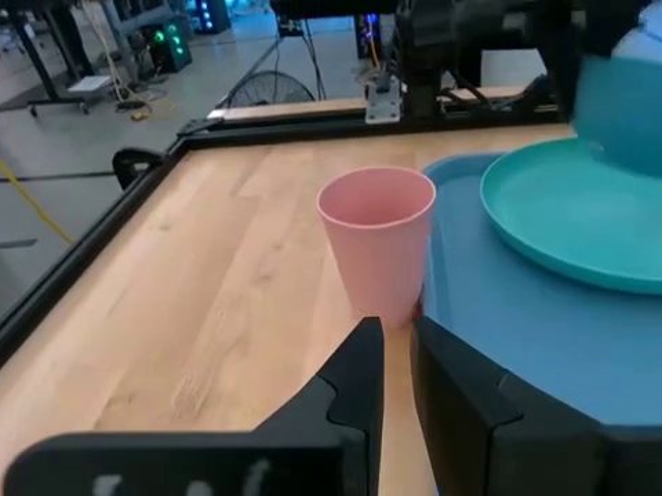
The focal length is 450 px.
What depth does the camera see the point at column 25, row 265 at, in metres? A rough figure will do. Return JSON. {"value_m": 2.23}
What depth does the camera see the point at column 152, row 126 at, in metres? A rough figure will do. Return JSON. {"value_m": 3.59}
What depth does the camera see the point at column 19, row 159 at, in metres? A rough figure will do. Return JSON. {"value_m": 3.40}
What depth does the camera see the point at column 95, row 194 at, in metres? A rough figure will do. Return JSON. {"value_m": 2.75}
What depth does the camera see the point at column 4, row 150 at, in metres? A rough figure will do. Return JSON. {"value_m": 3.59}
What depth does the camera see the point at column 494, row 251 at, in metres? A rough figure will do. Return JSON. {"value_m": 0.41}
